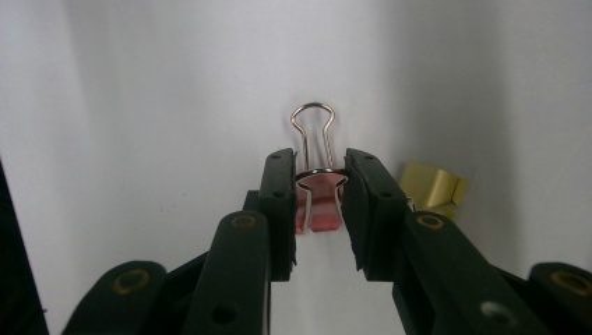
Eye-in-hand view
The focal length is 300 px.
How long would a straight line from point (535, 218) to the pink binder clip @ (317, 214) be (centimeters)? No need to be exact. Reply in plain English.
=> From point (535, 218) to the pink binder clip @ (317, 214) it is 11 centimeters.
Along the viewing direction, how far away is the pink binder clip @ (317, 214) (centimeters)? No need to be exact. Reply in plain English.
=> The photo places the pink binder clip @ (317, 214) at a depth of 11 centimeters.
how far apart point (351, 70) and point (390, 32)
Give it in centimeters. No need to be exact. Reply in plain English.
=> Measured in 3D, the distance from point (351, 70) to point (390, 32) is 2 centimeters.
Find the depth of point (390, 32). Give it in centimeters. No need to be exact. Reply in plain English.
=> Looking through the camera, point (390, 32) is about 13 centimeters away.
Distance of point (535, 218) from the lens (centimeters)? No need to be exact. Reply in plain English.
=> From where the picture was taken, point (535, 218) is about 14 centimeters away.
Now find how far point (71, 281) is from point (78, 21). Give it in centimeters. No need to be exact. Reply in plain English.
=> The actual distance between point (78, 21) and point (71, 281) is close to 12 centimeters.
Quick one: depth of point (527, 134) (centimeters)? No need to be exact. Reply in plain English.
=> Relative to the camera, point (527, 134) sits at a depth of 13 centimeters.
